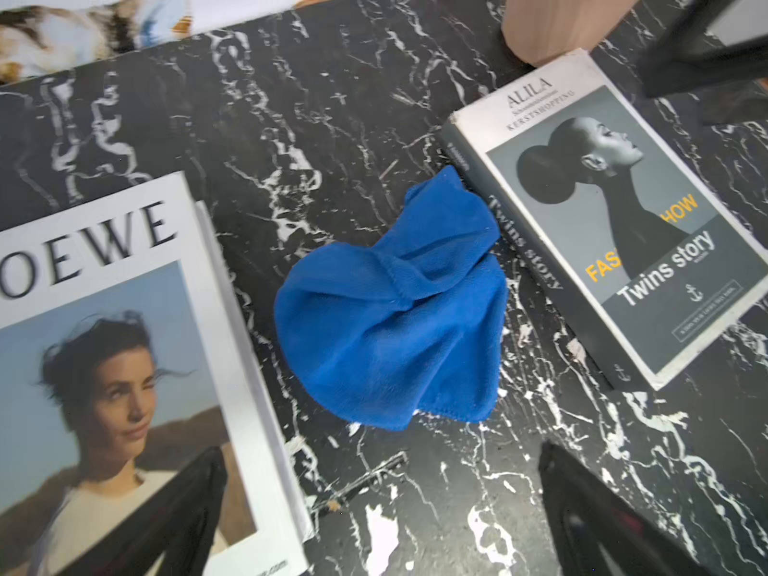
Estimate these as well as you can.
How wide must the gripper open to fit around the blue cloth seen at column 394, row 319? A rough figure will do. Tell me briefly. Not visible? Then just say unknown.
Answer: The width of the blue cloth seen at column 394, row 319 is 17cm.
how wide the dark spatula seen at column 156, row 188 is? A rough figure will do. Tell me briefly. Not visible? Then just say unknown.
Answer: unknown
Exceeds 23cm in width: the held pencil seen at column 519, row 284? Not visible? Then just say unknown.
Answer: unknown
